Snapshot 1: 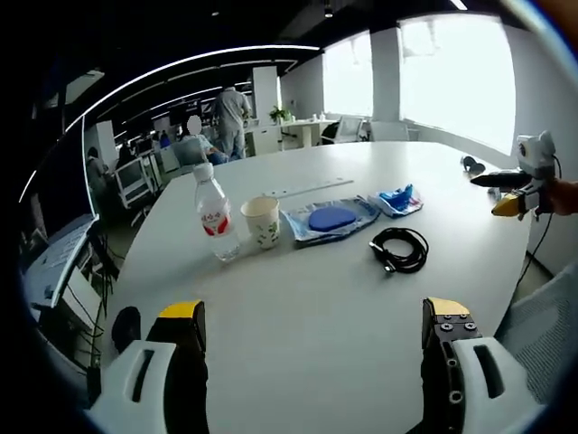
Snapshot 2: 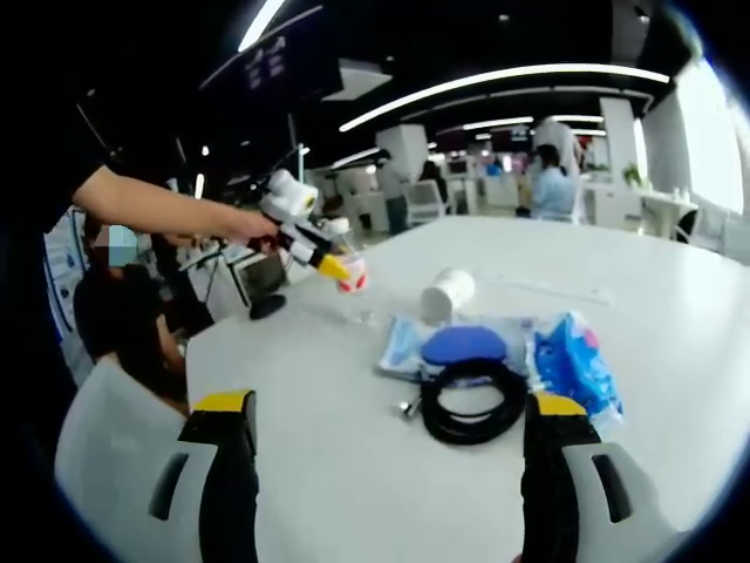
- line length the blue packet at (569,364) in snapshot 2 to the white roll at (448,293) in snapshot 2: 18 cm.
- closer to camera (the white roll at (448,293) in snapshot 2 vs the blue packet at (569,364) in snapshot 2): The blue packet.
